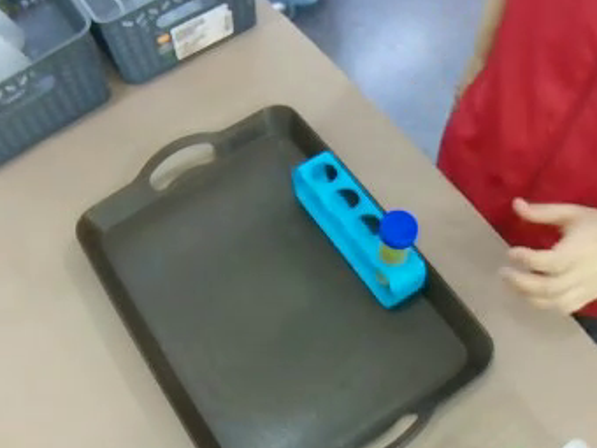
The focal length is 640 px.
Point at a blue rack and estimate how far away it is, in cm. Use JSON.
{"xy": [327, 188], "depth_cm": 63.2}
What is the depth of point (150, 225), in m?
0.695
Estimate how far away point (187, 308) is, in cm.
64.9
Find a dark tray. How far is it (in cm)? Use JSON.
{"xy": [283, 368], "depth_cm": 61.5}
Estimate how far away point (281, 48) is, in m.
0.803
